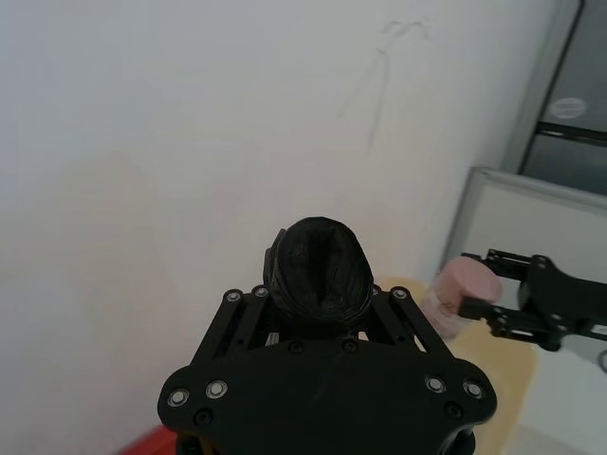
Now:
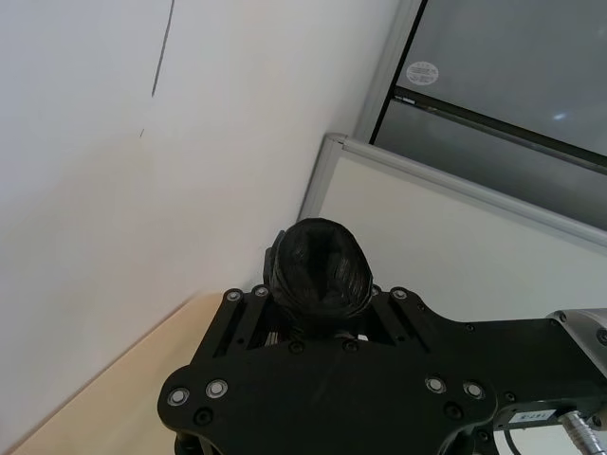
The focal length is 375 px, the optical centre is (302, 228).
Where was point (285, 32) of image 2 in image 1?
[434, 106]
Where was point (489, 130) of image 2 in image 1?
out of view
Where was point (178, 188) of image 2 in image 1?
[372, 205]
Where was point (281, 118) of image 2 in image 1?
[432, 160]
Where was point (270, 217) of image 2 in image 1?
[425, 235]
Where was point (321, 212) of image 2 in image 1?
[468, 235]
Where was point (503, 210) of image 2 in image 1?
out of view
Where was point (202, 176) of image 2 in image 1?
[384, 199]
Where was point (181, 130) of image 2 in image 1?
[376, 172]
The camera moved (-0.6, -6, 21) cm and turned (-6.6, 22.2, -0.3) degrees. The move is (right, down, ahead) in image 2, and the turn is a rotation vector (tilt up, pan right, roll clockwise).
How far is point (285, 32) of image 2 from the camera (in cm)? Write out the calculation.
Match in image 1: (434, 106)
Lens distortion: small
Without the rotation = (434, 106) rotated by (6.6, -22.2, 0.3) degrees = (287, 65)
Parallax in y = 65 - 32 = 33 px
Pixels from centre = 65 - 228 = -163 px
Depth = (focal length * move down - pixels from centre * move ahead) / parallax = (375 * (-6) - (-163) * 21) / 33 = (-2250 - (-3423)) / 33 = 1173 / 33 = 35.5 cm
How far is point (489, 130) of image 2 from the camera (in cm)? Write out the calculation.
Match in image 1: out of view, so can't triangulate
Estimated depth: about 102.0 cm
